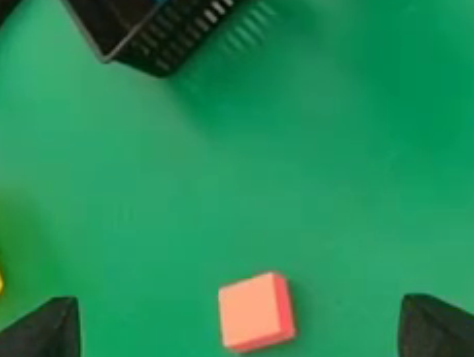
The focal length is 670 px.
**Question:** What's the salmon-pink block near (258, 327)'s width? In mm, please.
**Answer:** 32 mm

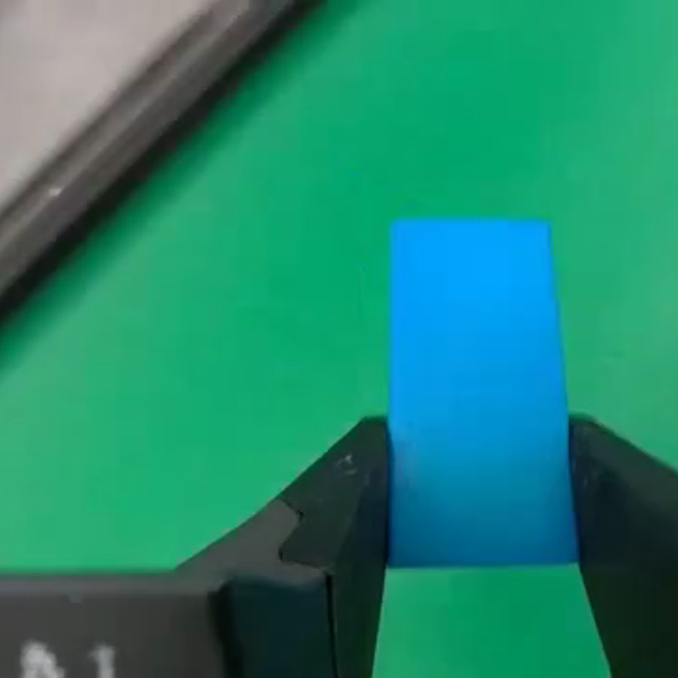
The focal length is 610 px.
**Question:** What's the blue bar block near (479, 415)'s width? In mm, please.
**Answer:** 30 mm

